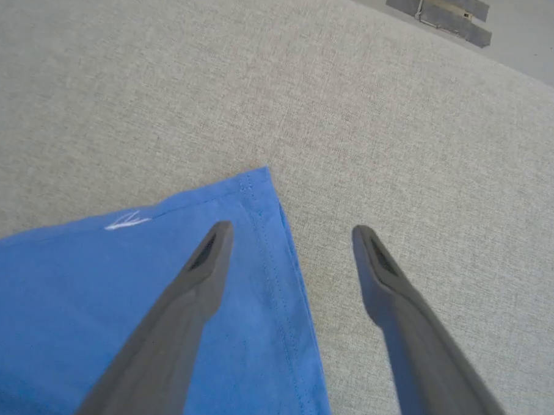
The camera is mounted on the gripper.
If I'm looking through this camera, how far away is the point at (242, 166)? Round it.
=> 19 cm.
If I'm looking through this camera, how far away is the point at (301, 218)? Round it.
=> 19 cm.
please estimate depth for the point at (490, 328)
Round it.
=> 19 cm.
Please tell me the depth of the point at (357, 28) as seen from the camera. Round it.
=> 22 cm.
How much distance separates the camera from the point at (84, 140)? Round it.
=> 18 cm.
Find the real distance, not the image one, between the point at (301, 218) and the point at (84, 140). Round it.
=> 14 cm.
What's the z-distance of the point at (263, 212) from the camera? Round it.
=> 18 cm.
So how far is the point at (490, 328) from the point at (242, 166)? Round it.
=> 19 cm.
